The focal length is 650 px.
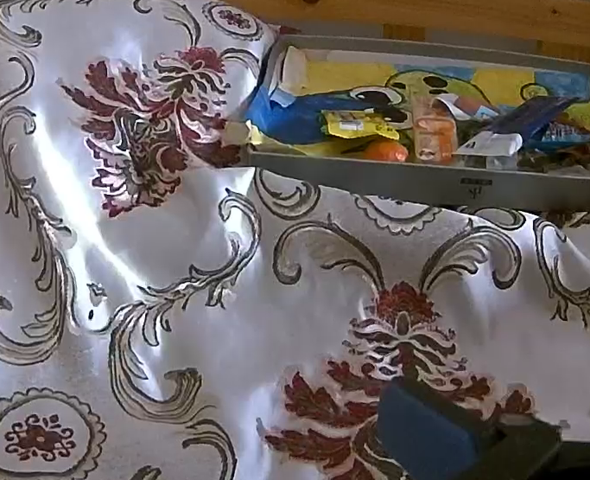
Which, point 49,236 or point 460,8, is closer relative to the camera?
point 49,236

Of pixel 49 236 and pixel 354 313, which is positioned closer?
pixel 49 236

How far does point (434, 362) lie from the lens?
0.380 meters

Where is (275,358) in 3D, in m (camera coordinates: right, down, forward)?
(-0.011, 0.068, 0.365)

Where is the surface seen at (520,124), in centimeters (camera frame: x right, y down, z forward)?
(17.7, -8.7, 47.0)

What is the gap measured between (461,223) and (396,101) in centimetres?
24.5

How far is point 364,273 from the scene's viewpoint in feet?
1.320

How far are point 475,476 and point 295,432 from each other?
0.822 feet

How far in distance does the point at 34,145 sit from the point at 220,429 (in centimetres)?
22.0

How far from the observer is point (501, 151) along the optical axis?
0.436 m

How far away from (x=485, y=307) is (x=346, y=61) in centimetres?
34.5

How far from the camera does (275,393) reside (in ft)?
1.127

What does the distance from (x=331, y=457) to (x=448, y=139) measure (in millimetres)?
264

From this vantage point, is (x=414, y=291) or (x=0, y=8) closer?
(x=414, y=291)

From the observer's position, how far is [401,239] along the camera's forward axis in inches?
15.31

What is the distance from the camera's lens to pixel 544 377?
374mm

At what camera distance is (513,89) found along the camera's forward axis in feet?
2.040

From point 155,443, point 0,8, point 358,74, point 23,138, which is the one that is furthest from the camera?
point 358,74

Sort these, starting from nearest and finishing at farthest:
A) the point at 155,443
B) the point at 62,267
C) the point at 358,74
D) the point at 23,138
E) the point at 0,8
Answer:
the point at 155,443, the point at 62,267, the point at 23,138, the point at 0,8, the point at 358,74

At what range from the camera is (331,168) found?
0.450 metres

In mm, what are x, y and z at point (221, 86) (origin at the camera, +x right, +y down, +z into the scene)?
(-58, -125, 512)

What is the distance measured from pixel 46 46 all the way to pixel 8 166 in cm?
13.8

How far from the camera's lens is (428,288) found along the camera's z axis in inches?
15.54
